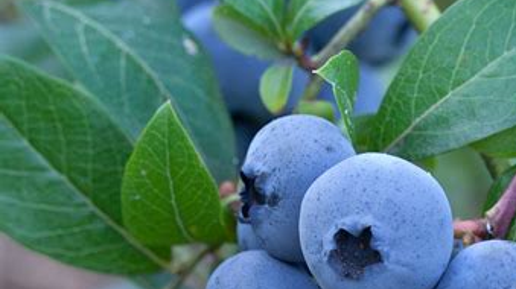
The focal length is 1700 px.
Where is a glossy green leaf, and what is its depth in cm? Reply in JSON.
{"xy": [140, 69], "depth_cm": 21.1}
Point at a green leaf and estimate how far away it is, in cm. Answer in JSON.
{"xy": [489, 67], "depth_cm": 18.1}
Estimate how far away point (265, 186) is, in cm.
16.7
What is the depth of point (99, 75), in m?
0.209
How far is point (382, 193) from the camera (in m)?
0.156
